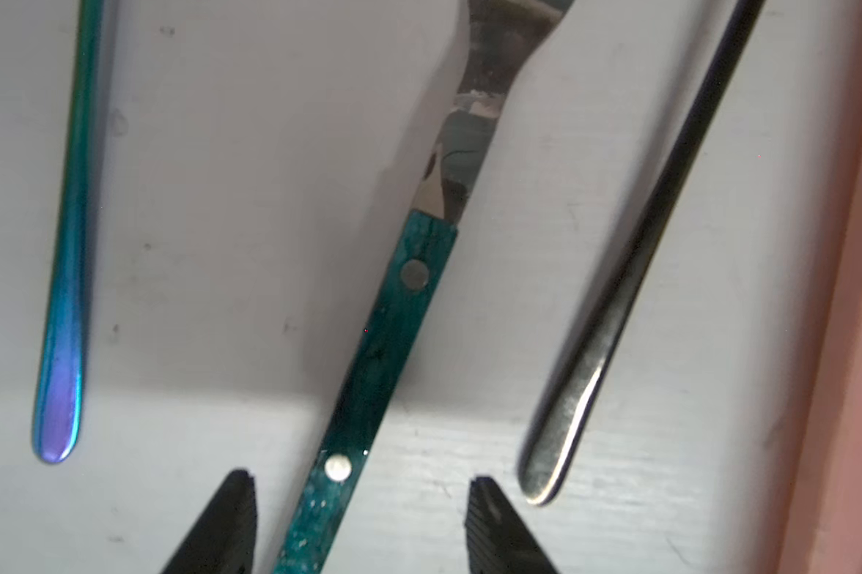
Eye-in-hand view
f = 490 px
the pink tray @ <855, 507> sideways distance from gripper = Right: 11.4cm
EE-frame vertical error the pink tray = Down: 2.1cm
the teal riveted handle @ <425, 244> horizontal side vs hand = Right
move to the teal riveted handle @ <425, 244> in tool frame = Right: 1.3cm, up: 3.4cm, forward: 3.1cm
